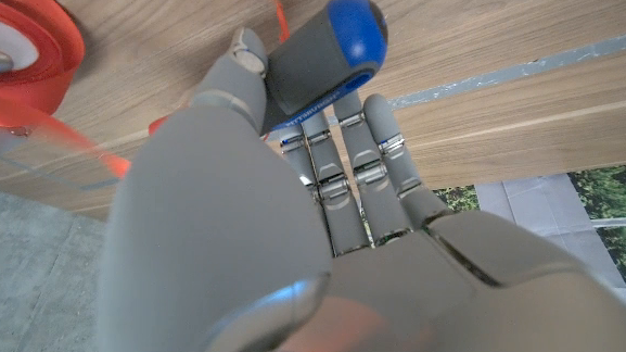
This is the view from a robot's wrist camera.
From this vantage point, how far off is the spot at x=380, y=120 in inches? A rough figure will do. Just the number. 5
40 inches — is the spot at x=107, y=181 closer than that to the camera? Yes
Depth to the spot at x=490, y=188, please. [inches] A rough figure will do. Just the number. 18
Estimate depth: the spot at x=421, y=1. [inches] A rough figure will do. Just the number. 8
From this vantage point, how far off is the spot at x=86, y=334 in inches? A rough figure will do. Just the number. 28
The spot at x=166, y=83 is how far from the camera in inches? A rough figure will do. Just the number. 12
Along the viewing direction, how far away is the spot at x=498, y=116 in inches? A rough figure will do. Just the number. 12
